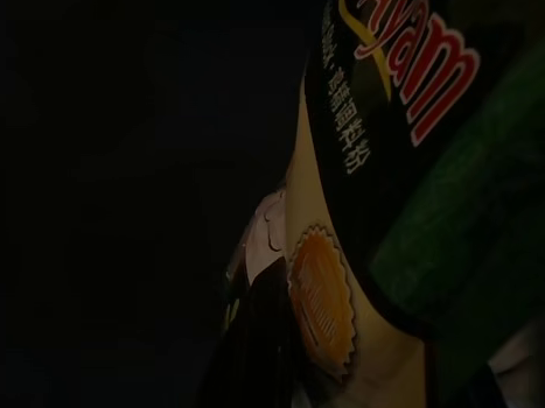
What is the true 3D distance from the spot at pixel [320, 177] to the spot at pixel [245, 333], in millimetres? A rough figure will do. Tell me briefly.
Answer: I'd say 29 mm.
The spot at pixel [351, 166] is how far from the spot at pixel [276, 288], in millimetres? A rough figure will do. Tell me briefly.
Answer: Estimated: 27 mm.
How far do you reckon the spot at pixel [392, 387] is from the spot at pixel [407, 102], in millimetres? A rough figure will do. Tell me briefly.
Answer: roughly 42 mm
